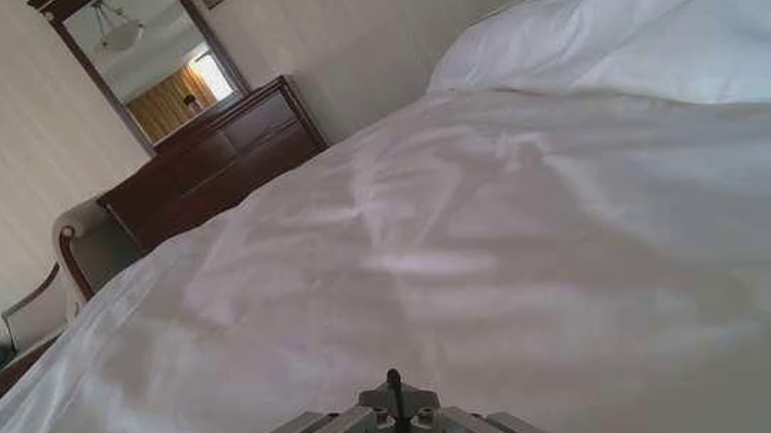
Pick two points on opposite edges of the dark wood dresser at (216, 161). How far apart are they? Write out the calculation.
True span ~ 114.6 cm
Edge pixels: (118, 222), (303, 109)
Apparent span = sqrt((303 - 118)**2 + (222 - 109)**2) = 217 px
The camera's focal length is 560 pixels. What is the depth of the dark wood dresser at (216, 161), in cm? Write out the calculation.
Distance = focal length * true span / apparent span = 560 * 114.6 / 217 = 295.7 cm
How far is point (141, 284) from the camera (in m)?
1.02
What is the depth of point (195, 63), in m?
3.08
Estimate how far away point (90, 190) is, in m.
3.29
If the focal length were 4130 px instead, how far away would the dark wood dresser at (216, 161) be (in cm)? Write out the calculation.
Distance = focal length * true span / apparent span = 4130 * 114.6 / 217 = 2181.1 cm
